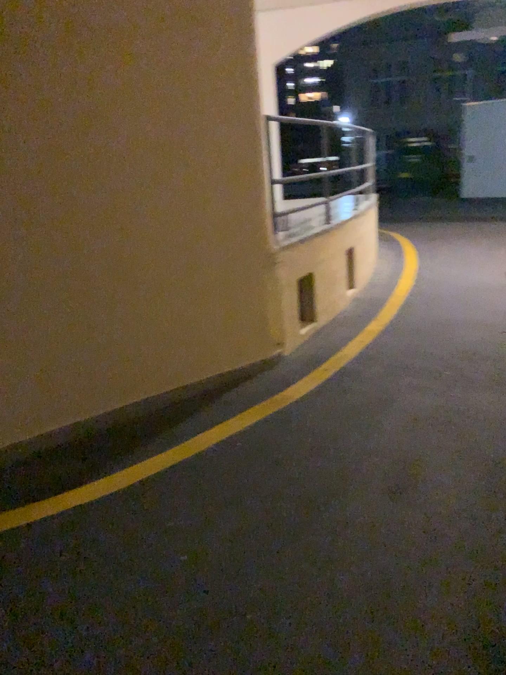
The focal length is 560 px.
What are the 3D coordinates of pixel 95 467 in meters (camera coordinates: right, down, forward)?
(-0.82, 0.71, 2.92)

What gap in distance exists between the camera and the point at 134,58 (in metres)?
3.23

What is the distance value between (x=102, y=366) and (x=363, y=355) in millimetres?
1927

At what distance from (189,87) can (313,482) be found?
2.51 metres

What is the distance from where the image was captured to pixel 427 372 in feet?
12.5

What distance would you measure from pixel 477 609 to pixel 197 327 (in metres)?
2.53

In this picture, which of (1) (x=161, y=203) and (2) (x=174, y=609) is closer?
(2) (x=174, y=609)

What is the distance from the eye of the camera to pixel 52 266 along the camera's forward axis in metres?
3.12

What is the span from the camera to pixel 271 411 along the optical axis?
3.43 m

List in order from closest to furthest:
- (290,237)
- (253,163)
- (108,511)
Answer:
1. (108,511)
2. (253,163)
3. (290,237)

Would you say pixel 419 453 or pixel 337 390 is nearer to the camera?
pixel 419 453

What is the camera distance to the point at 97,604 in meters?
2.01

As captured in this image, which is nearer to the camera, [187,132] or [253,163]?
[187,132]

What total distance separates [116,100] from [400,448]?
97.7 inches

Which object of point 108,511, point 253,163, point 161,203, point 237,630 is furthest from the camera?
point 253,163

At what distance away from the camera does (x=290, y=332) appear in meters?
4.76

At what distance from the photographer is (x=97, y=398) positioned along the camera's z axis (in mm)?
3471

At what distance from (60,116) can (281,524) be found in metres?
2.37

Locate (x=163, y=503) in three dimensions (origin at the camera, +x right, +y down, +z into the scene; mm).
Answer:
(-405, 794, 2564)

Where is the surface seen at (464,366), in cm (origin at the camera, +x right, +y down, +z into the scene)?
(145, 25, 384)

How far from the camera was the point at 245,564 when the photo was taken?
2143 millimetres

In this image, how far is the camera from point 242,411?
3.46m

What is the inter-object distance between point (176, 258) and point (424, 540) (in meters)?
2.30
